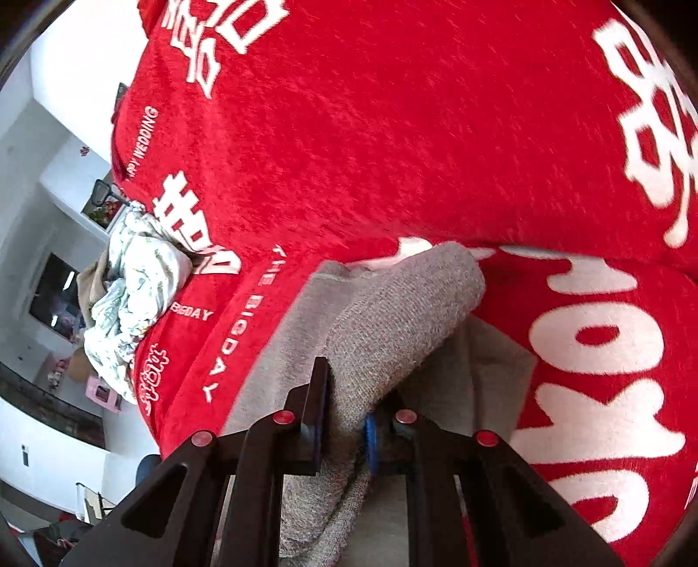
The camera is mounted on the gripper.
The image puts point (158, 192) at a depth of 580 mm.
The distance between the lens and point (476, 389) is 163 mm.
Depth comparison of point (405, 173) and point (462, 141): the farther is point (405, 173).
Of point (202, 265) and point (543, 131), the one in front from the camera's view is point (543, 131).
The straight-line distance between point (519, 187) and point (202, 265) is 779 mm.
The camera depth at point (519, 187) is 150 mm.
Point (462, 141) and point (158, 192) sit about 758 mm from each other.
A string stretched from point (405, 173) to point (476, 389) would measure 173 mm.
